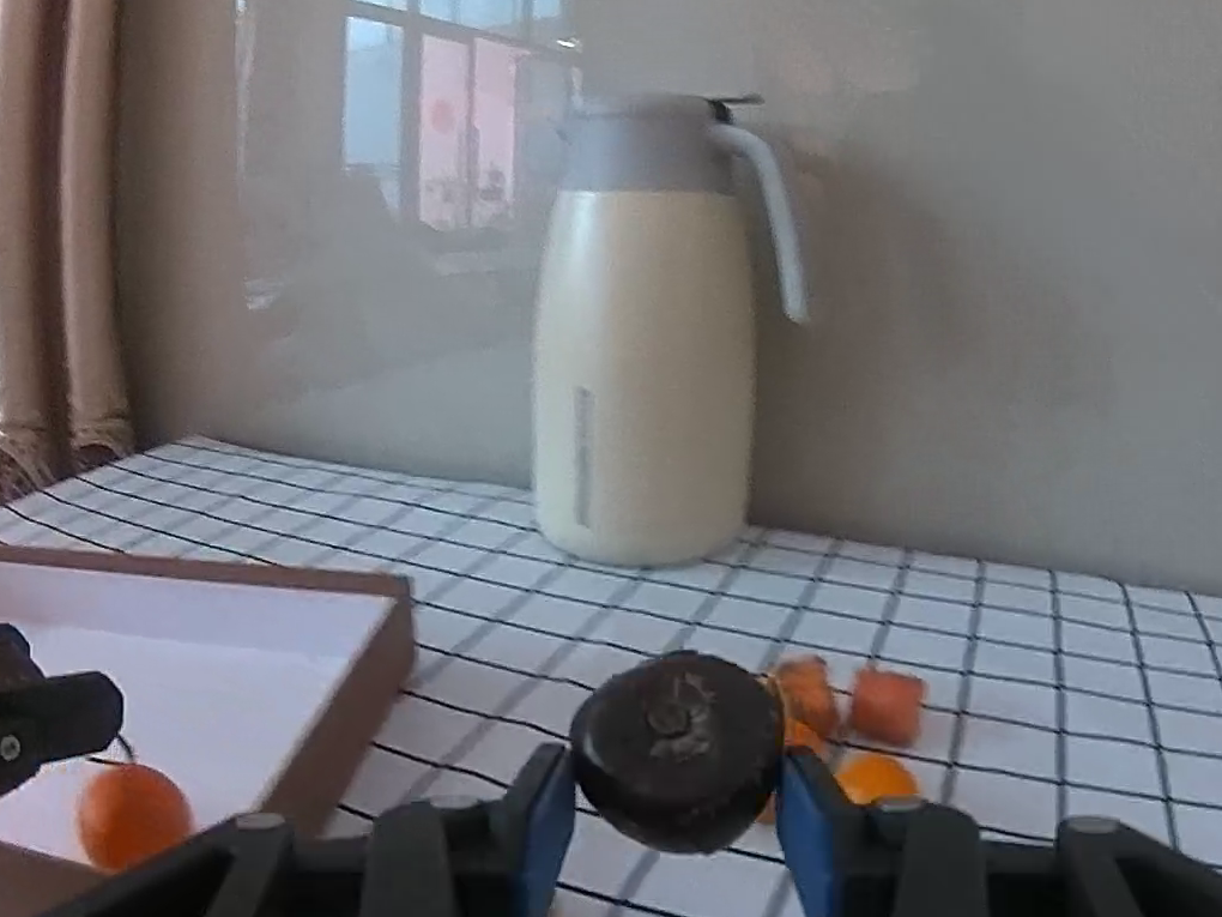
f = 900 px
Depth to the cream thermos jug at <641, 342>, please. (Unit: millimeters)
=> Roughly 485 mm.
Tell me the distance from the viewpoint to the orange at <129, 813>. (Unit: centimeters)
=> Roughly 24.5 cm.
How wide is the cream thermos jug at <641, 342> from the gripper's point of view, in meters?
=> Roughly 0.128 m.
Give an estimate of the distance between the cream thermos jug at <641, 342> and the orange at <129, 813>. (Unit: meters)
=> Roughly 0.352 m.
